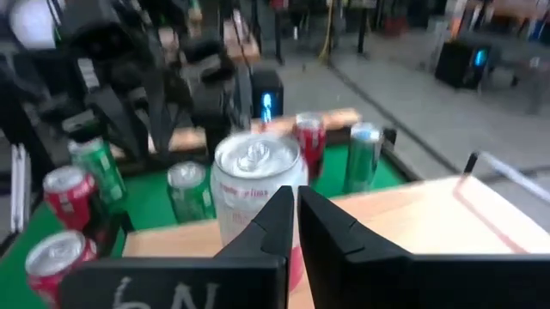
**Question:** Need the farther of pixel x=134, y=62 and pixel x=476, y=287 from the camera.
**Answer:** Pixel x=134, y=62

**Question:** the depth at pixel x=91, y=46 in metres?
**Answer:** Around 0.245 m

**Question:** closer to camera: pixel x=292, y=148 or pixel x=182, y=105?
**Answer:** Pixel x=292, y=148

**Question:** Please report the distance between the lens and pixel x=418, y=141. (Unit: metres)
**Answer:** Around 2.225 m

**Question:** how far away is pixel x=471, y=137 from the camera in this shot
(Unit: metres)
**Answer:** Around 2.236 m

